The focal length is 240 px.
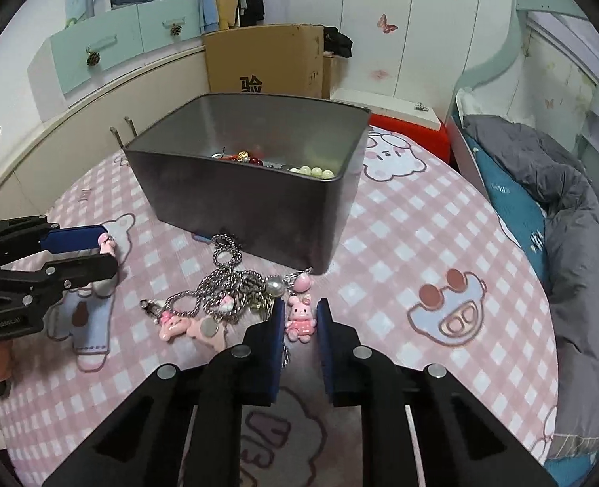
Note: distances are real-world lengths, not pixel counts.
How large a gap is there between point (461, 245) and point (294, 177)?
14.0 cm

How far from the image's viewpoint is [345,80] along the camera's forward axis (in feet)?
4.26

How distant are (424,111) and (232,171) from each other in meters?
1.50

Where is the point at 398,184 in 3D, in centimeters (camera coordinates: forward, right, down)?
(19.2, 8.4, -5.0)

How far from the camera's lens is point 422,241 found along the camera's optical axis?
0.514 ft

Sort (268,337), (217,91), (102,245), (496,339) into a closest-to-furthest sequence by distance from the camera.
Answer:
(268,337)
(496,339)
(102,245)
(217,91)

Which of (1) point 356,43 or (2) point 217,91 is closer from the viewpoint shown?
(2) point 217,91

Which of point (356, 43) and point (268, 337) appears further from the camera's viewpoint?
point (356, 43)

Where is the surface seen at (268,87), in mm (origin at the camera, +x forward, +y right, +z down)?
(842, -125, -632)

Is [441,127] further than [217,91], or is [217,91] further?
[441,127]

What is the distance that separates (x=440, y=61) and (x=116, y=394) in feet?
5.74

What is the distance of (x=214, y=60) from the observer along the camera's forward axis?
0.77 m

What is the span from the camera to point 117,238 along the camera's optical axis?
161 millimetres

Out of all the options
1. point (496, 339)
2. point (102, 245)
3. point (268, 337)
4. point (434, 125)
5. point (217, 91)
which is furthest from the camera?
point (434, 125)

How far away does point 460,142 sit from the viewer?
997mm

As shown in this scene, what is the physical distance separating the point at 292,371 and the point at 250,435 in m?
0.04

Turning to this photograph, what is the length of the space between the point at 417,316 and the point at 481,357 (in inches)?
2.08

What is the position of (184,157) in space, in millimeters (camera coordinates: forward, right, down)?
(106, -56, -43)

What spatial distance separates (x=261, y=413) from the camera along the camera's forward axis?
3.72 inches

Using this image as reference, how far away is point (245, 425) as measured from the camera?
3.55 inches

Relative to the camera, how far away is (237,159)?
0.677 feet

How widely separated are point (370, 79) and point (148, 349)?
1.66 metres

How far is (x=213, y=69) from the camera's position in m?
0.81
